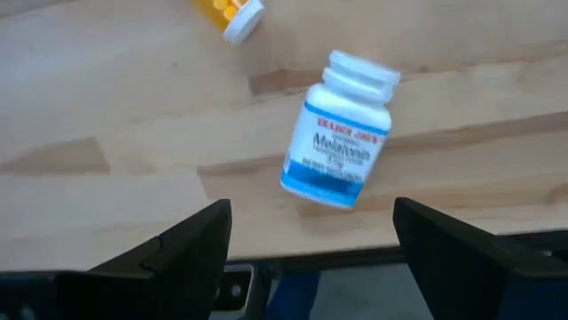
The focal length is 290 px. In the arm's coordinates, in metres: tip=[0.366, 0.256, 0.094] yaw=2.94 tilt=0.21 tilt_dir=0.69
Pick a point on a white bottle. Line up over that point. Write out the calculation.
White bottle: pixel (342, 129)
Spot straight below the gripper: (322, 145)
Offset right in the image ≈ 0.009 m
Offset up in the image ≈ 0.009 m
Image right, in the arm's axes = (cos(yaw), sin(yaw)) = (cos(2.94), sin(2.94)) = (-0.980, 0.200)
Image up, in the arm's axes = (-sin(yaw), cos(yaw)) = (-0.200, -0.980)
Move = offset right × image right + offset up × image up = 0.009 × (-0.980, 0.200) + 0.009 × (-0.200, -0.980) = (-0.011, -0.007) m
New position = tip + move = (0.366, 0.256) + (-0.011, -0.007) = (0.355, 0.249) m
Distance to move = √((-0.011)² + (-0.007)²) = 0.013 m
Lined up already (within 0.02 m)? 0.013 < 0.02, so yes
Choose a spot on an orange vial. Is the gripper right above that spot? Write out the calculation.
Orange vial: pixel (235, 14)
Spot straight below the gripper: (322, 145)
Offset right in the image ≈ -0.048 m
Offset up in the image ≈ 0.062 m
Image right, in the arm's axes = (cos(yaw), sin(yaw)) = (cos(2.94), sin(2.94)) = (-0.980, 0.200)
Image up, in the arm's axes = (-sin(yaw), cos(yaw)) = (-0.200, -0.980)
Move = offset right × image right + offset up × image up = -0.048 × (-0.980, 0.200) + 0.062 × (-0.200, -0.980) = (0.035, -0.070) m
New position = tip + move = (0.366, 0.256) + (0.035, -0.070) = (0.401, 0.186) m
Distance to move = √(0.035² + (-0.070)²) = 0.078 m
Lined up (within 0.02 m)? 0.078 ≥ 0.02, so no
